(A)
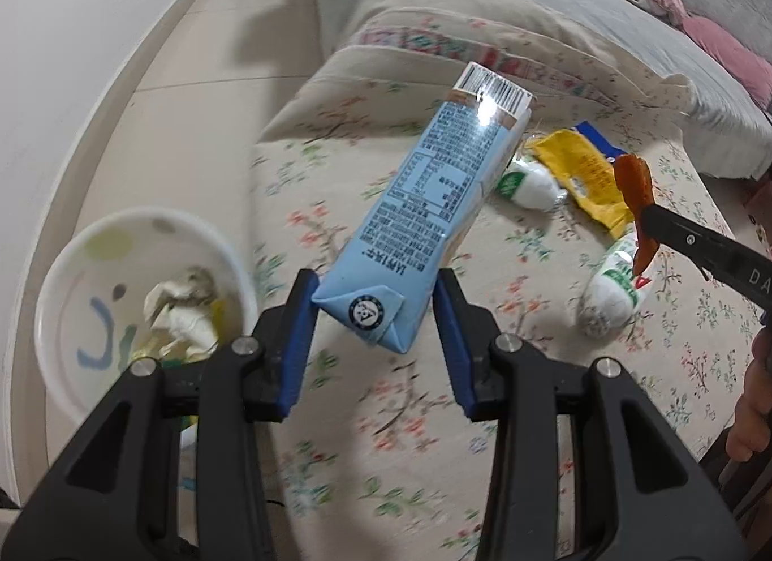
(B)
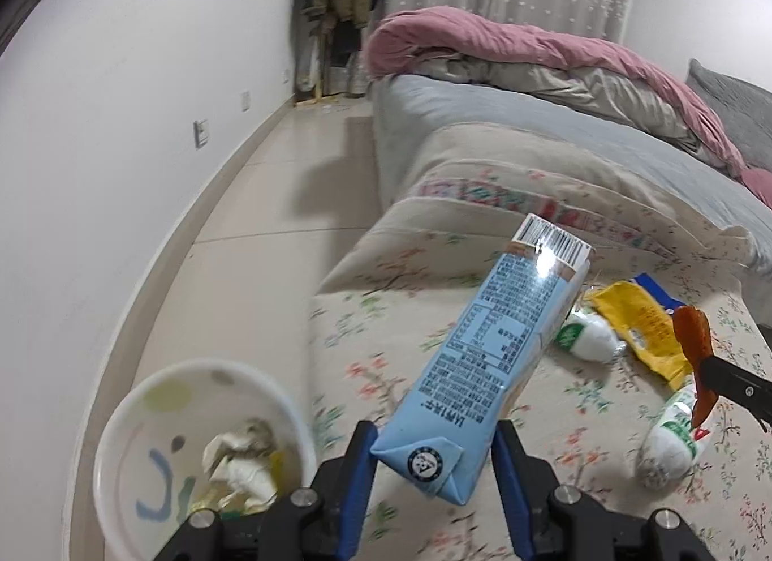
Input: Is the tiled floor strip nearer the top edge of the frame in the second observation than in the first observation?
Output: no
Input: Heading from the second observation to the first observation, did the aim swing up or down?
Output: down
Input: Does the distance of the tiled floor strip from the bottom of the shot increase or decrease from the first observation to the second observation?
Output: decrease
